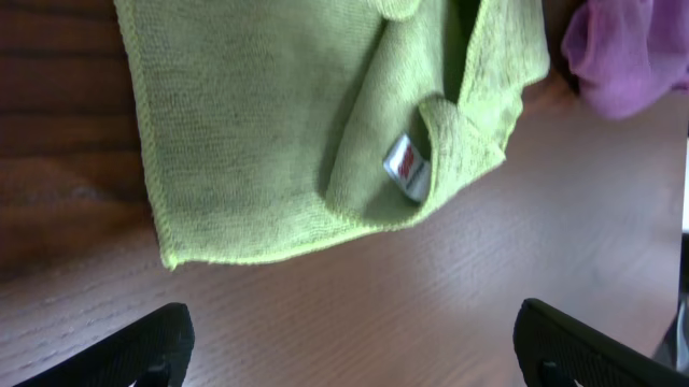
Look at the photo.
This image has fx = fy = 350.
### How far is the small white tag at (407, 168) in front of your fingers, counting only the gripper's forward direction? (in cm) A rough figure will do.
8

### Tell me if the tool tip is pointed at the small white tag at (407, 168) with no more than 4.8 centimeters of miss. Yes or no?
yes

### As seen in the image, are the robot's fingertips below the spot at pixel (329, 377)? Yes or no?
no

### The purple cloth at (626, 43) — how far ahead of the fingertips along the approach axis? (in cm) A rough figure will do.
17

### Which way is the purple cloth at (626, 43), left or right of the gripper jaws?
right

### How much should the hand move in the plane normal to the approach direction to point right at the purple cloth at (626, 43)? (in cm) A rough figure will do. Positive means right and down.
18, -6

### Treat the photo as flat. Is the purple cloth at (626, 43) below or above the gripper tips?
above

